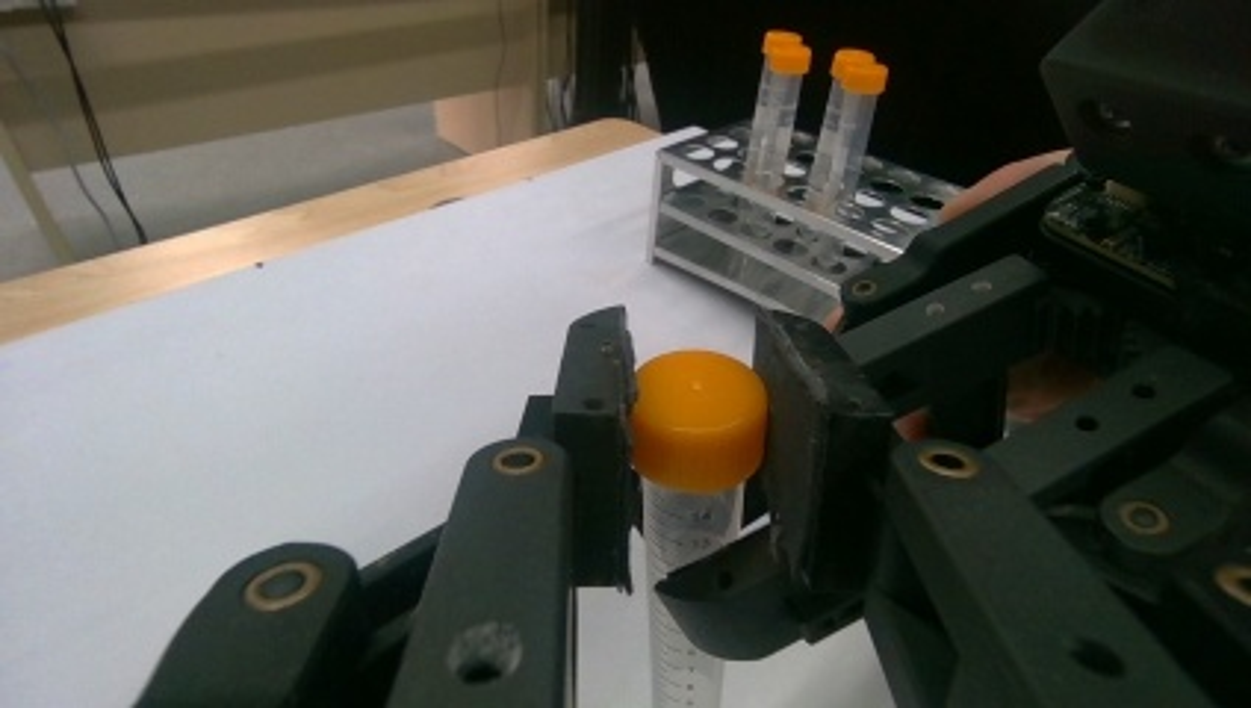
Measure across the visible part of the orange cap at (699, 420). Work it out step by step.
Actual span ~ 2.2 cm
Edges: (699, 352), (699, 491)
Span in the image = 491 - 352 = 139 px
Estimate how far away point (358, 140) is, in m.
2.252
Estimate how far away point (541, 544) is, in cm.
5.8
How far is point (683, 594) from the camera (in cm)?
10.2
